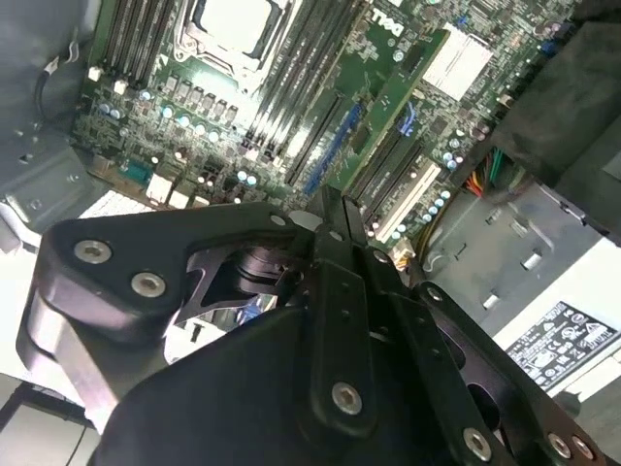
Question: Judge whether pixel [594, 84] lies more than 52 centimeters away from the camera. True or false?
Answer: false

